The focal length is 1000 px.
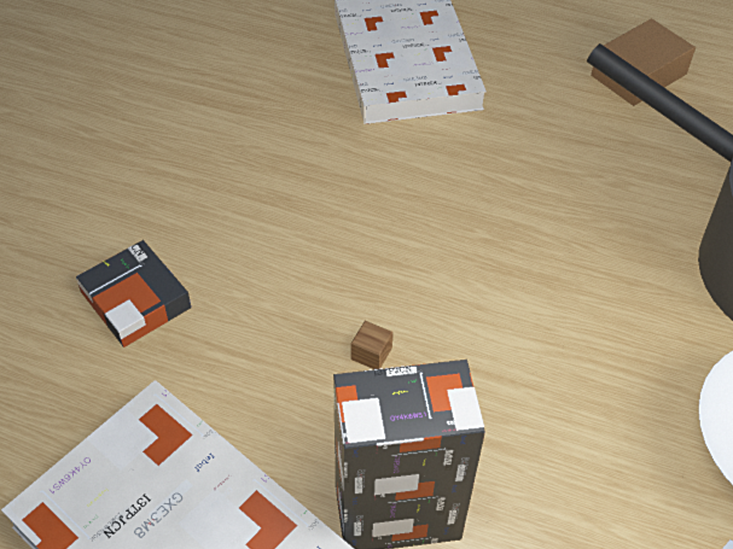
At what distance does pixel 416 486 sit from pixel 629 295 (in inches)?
13.97

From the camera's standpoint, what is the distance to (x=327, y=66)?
1172 millimetres

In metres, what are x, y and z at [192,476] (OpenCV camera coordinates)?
(-0.140, 0.163, 0.807)

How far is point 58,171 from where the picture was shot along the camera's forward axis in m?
1.060

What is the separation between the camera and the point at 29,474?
33.16 inches

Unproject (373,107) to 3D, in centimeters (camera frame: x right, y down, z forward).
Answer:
(0.8, -18.4, 109.9)

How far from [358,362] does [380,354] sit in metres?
0.032

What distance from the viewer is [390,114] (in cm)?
111.0

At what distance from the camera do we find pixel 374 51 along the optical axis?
1148 mm

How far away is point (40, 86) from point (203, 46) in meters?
0.196

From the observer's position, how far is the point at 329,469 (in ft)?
2.789

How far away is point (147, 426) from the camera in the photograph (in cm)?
83.4

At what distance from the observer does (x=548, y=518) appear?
2.713 ft

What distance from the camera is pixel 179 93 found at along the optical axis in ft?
3.738

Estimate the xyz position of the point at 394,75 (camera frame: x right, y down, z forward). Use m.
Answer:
(0.031, -0.225, 1.123)
